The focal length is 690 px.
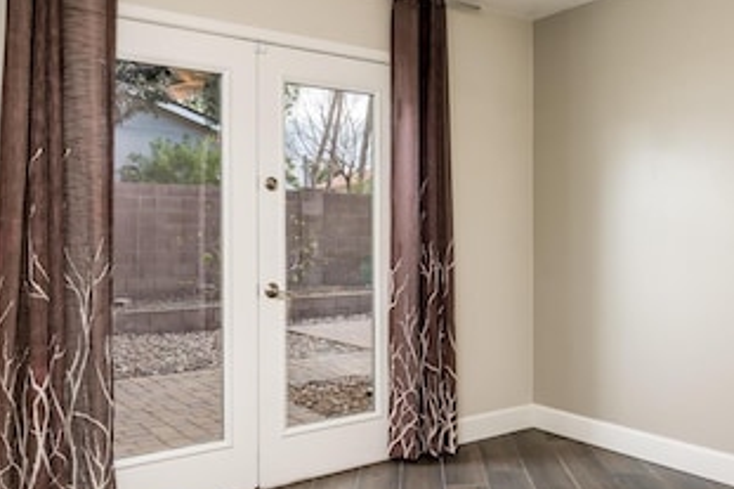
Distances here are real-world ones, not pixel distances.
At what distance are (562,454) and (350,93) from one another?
236 cm

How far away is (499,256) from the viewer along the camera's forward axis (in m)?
4.35

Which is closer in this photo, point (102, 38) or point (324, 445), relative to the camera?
point (102, 38)

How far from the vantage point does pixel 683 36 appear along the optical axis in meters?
3.57

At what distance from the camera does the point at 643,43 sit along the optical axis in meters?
3.79

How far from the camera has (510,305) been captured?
14.4 ft

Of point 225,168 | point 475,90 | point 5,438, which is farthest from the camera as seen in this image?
point 475,90

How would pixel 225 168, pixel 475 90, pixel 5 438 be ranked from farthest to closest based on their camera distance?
pixel 475 90 > pixel 225 168 > pixel 5 438

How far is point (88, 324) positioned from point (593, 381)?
271cm

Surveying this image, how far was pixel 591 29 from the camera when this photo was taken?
162 inches

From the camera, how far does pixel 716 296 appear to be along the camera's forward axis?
3.33 metres

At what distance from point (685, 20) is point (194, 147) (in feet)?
8.45

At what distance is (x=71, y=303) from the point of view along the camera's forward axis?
3016 millimetres

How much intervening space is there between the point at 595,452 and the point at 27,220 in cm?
305

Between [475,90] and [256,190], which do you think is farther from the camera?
[475,90]

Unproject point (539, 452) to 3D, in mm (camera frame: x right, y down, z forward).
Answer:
(1018, 1224, 3887)

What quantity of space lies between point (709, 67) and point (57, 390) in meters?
3.36

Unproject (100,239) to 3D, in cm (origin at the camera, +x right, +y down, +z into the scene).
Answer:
(-106, 0, 307)

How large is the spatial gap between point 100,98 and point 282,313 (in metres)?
1.24

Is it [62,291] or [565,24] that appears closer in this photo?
[62,291]

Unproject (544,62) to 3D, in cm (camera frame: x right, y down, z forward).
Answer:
(116, -116, 445)

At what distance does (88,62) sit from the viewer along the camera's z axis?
122 inches

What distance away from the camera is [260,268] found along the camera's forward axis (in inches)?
140
